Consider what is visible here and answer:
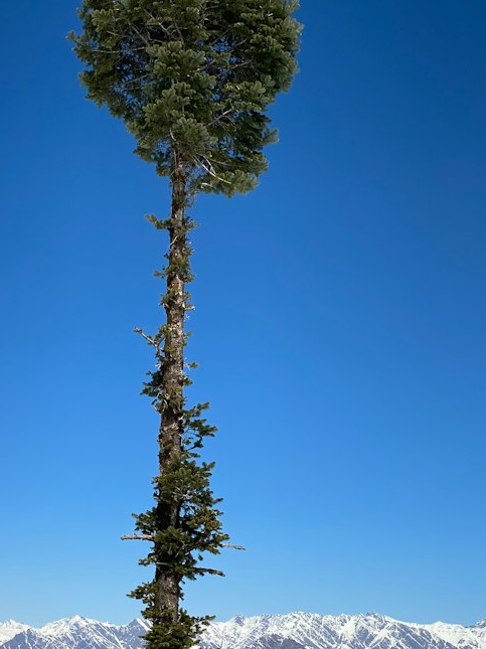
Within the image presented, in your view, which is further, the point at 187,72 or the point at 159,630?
the point at 187,72

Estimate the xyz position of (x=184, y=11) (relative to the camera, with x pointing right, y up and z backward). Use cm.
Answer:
(-132, 627, -1748)

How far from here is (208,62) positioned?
60.1 feet

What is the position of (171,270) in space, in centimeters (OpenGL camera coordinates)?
(-151, 103, -1620)

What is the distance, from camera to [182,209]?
55.8 feet

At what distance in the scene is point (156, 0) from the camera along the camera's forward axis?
17.5m

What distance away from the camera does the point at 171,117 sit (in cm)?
1685

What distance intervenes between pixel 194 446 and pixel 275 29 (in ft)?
30.6

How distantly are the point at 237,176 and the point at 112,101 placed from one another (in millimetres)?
3616

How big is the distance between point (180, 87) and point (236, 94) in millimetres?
1531

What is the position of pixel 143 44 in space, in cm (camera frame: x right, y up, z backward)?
(-228, 594, -1828)

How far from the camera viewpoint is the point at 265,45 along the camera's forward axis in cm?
1824

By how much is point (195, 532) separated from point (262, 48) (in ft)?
34.9

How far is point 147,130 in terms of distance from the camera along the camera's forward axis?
58.7 ft

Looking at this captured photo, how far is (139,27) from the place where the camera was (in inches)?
710

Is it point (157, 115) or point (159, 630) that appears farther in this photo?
point (157, 115)

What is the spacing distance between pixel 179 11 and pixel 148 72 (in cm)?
155

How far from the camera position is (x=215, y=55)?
18.1m

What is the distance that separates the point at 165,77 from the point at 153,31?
1.31m

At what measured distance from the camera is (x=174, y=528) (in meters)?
13.6
